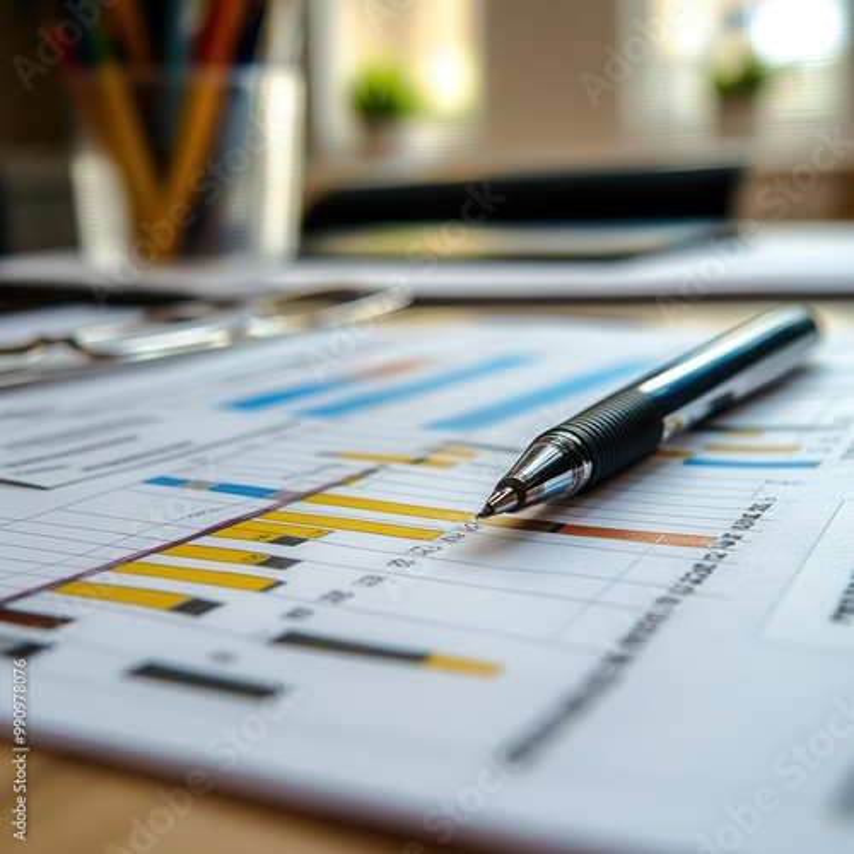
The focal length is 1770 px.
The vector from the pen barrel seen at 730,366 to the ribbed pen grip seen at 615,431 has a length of 6.0 cm.
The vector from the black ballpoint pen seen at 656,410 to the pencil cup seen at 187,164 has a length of 30.5 cm.
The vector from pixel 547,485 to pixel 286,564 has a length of 4.4 cm.
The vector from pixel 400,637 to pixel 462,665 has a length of 1.1 cm.
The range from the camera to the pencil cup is 58.7 cm.
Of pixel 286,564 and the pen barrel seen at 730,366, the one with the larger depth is the pen barrel seen at 730,366.
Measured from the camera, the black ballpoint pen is 32.0 cm away.
